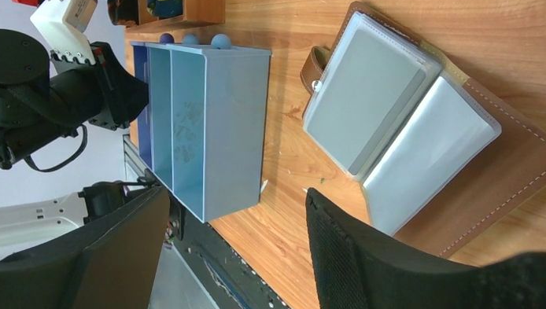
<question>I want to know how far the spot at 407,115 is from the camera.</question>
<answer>8.1 in</answer>
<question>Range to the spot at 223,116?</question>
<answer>12.0 in</answer>
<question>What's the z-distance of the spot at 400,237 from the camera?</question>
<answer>8.1 in</answer>
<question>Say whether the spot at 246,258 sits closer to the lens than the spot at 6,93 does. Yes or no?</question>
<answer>no</answer>
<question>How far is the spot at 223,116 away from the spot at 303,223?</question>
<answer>4.9 in</answer>
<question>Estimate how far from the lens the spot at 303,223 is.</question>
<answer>12.6 in</answer>
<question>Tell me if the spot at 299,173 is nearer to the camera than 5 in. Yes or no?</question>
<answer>no</answer>
